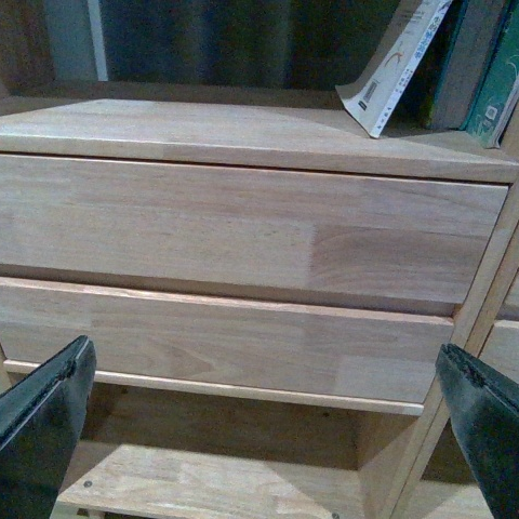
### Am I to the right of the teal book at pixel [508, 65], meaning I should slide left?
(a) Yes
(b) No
b

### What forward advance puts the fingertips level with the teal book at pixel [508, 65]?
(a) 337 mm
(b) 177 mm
a

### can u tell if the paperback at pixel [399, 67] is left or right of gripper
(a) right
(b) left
a

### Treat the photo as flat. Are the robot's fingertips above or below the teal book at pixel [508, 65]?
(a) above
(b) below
b

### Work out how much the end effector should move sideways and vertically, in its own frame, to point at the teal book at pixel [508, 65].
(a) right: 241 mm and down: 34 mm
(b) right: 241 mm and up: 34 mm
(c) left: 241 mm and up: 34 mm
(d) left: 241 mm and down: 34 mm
b

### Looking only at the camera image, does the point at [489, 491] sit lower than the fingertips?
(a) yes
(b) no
a

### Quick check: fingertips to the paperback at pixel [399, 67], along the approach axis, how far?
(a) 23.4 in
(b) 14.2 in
b

